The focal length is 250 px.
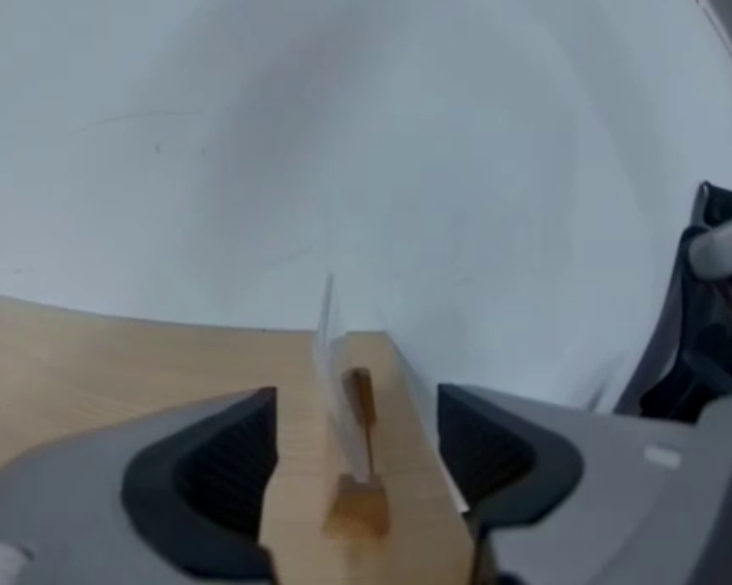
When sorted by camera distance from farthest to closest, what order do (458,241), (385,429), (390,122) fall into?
(458,241), (390,122), (385,429)

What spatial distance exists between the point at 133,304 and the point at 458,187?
1.720ft

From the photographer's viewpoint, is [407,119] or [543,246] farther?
[543,246]

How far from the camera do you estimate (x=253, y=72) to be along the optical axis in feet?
0.770

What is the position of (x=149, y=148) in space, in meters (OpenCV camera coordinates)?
(-0.291, -0.189, 0.244)

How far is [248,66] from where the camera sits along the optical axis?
0.757 ft

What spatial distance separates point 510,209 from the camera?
1.144 feet

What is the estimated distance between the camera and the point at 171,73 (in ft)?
0.693

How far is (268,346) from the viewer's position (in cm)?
32.1

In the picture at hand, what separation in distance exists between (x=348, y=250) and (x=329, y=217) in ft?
0.164

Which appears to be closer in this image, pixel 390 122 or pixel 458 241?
pixel 390 122

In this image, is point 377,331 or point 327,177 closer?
point 327,177

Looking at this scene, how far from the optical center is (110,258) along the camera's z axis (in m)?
0.285

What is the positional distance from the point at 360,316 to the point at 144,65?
1.589ft

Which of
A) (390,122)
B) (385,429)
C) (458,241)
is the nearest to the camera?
(385,429)

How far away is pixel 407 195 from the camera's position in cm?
32.2

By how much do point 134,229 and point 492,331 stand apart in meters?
0.587

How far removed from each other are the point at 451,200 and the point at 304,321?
0.885 ft

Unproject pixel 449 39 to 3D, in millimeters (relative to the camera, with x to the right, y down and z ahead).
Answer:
(124, -344, 250)

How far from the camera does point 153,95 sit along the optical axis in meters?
0.217

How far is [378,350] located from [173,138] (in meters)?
0.400

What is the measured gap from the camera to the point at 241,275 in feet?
1.077

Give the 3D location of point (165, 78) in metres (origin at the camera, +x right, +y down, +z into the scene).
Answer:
(-0.265, -0.280, 0.212)
